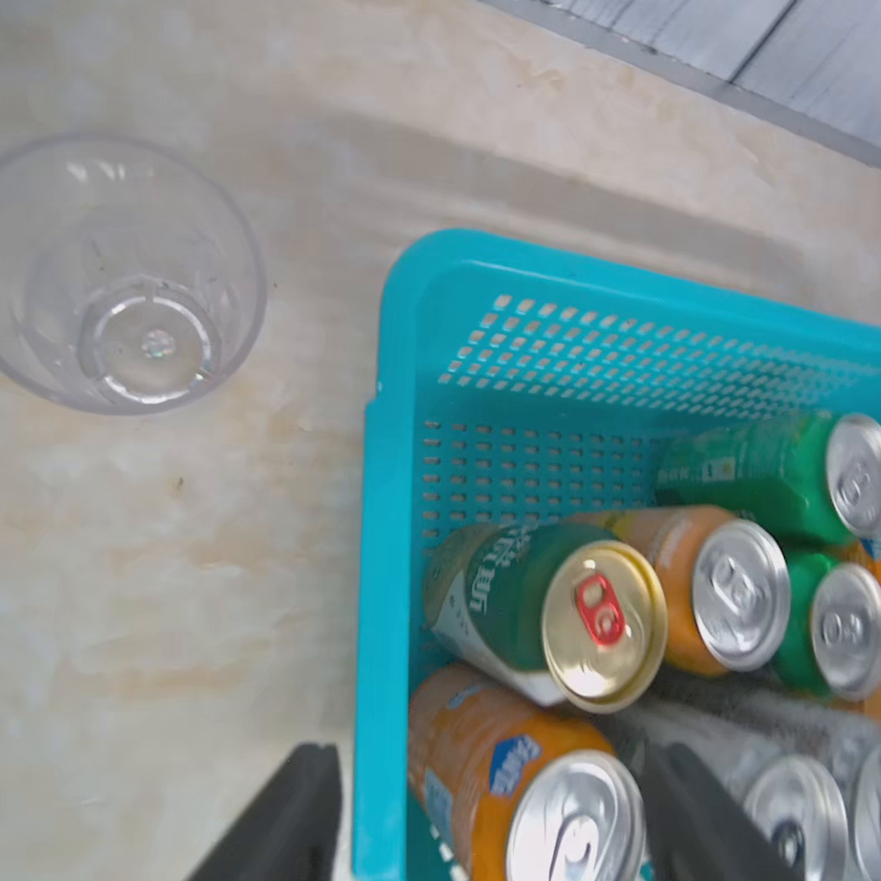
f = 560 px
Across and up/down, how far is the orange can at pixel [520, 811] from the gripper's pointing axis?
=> right: 1.5 centimeters, then down: 9.0 centimeters
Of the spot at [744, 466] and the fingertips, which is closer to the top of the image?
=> the spot at [744, 466]
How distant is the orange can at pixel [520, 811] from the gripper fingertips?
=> 10.2 centimeters
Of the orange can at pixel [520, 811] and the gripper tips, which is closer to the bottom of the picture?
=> the orange can at pixel [520, 811]
